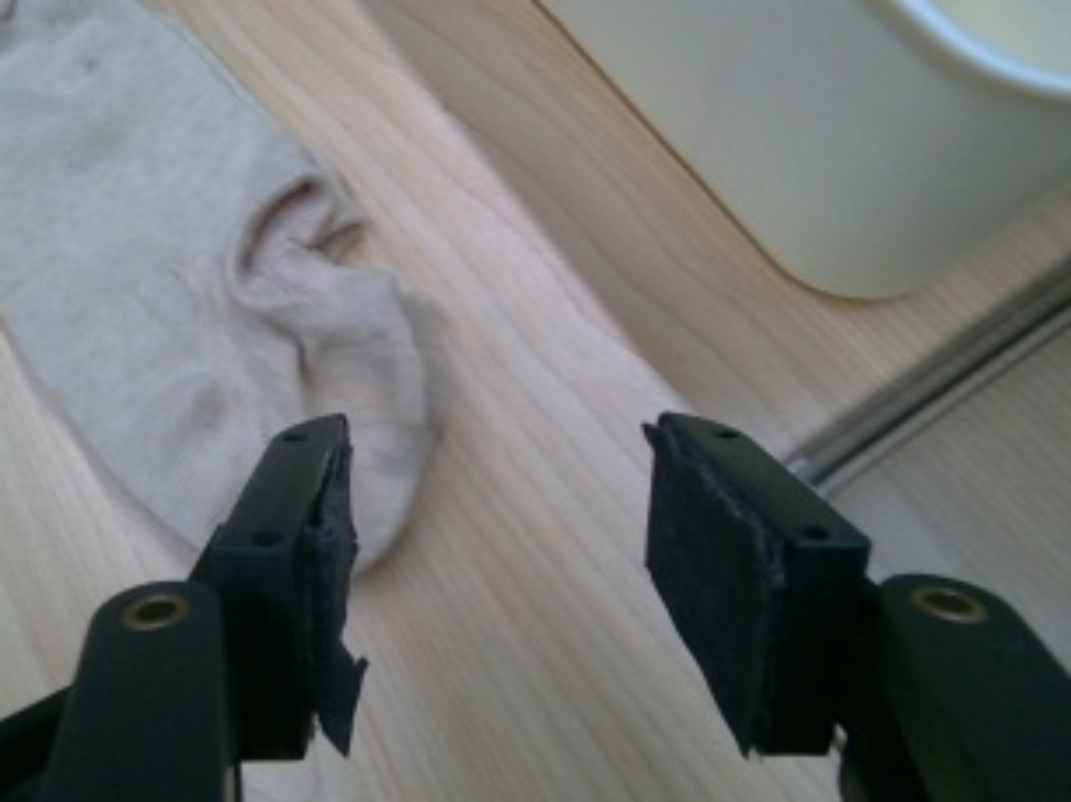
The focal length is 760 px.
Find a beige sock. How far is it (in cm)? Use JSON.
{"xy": [152, 222], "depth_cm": 19.7}
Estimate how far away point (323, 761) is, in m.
0.15
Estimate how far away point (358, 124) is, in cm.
20.5
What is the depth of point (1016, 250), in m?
0.18
